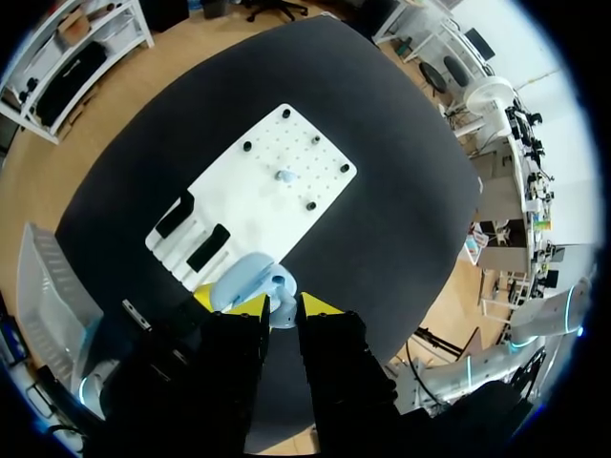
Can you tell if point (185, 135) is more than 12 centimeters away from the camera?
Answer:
yes
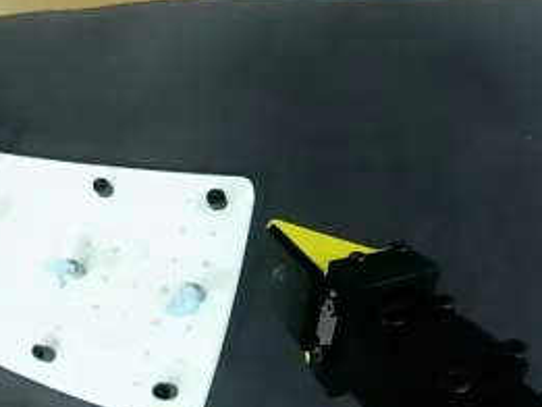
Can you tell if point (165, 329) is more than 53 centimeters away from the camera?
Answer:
no
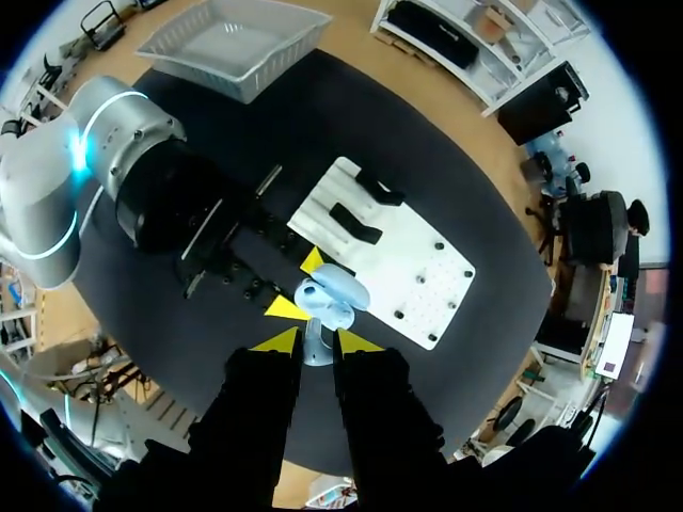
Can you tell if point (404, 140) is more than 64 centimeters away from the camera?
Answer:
no
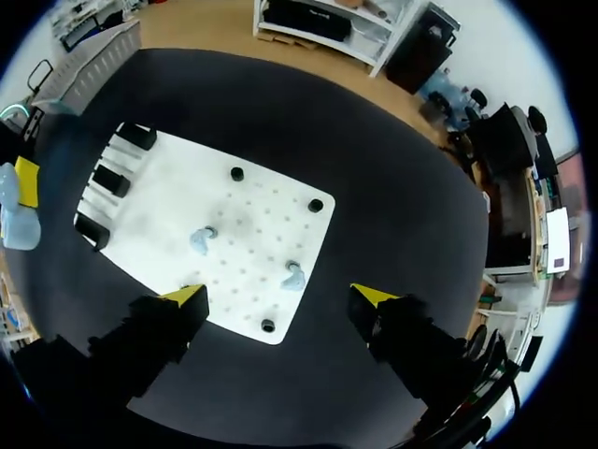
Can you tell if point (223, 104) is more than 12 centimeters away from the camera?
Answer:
yes
